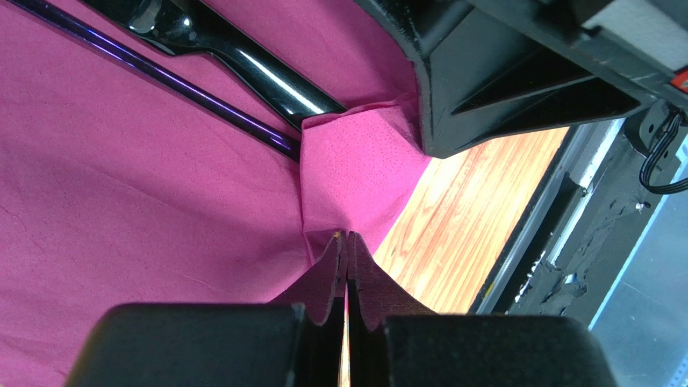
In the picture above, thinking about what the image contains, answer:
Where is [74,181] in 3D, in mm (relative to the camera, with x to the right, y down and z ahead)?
(-82, -5, 103)

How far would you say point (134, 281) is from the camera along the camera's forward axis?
4.70 inches

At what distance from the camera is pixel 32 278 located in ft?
0.34

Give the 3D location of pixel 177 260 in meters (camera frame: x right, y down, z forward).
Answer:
(-0.061, 0.023, 0.124)

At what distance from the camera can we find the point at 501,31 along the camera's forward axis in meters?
0.09

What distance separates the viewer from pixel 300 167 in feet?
0.43

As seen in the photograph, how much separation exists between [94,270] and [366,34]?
125 mm

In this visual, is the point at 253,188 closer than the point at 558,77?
No

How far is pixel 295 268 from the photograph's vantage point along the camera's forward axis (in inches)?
5.77

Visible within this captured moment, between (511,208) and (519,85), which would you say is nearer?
(519,85)

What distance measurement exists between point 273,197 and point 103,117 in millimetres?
59

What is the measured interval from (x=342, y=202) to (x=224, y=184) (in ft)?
0.15

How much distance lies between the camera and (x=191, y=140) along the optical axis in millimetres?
114

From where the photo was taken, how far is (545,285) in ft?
0.82

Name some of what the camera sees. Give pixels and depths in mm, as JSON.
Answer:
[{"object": "knife", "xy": [243, 61], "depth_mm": 113}, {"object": "spoon", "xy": [162, 77], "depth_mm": 105}]

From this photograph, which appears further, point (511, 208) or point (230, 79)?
point (511, 208)

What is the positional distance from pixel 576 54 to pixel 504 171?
5.45 inches

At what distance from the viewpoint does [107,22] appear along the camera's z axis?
0.10m
